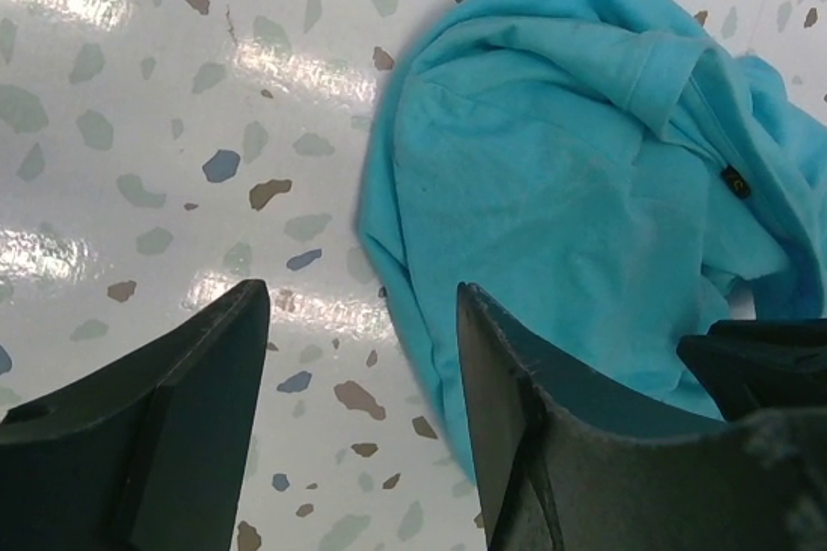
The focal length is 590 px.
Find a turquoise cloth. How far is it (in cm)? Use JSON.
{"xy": [559, 130], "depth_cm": 23.9}
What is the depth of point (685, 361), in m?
0.275
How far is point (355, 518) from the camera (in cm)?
28.9
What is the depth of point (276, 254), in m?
0.255
